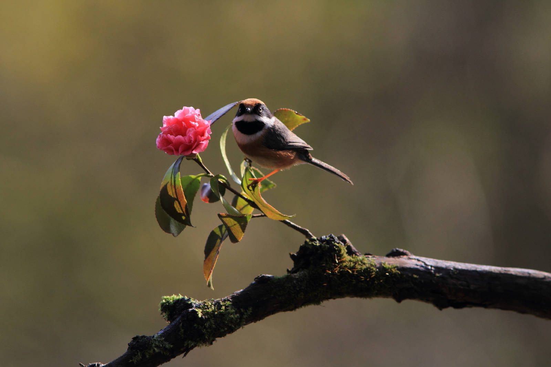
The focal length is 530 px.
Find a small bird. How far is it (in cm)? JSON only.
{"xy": [271, 141], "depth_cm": 36.1}
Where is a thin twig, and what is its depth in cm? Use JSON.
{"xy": [253, 204], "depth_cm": 34.8}
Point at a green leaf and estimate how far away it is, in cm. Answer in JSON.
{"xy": [175, 195], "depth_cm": 31.0}
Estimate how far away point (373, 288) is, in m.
0.360
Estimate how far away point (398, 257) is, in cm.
37.8
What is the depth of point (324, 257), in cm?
35.2
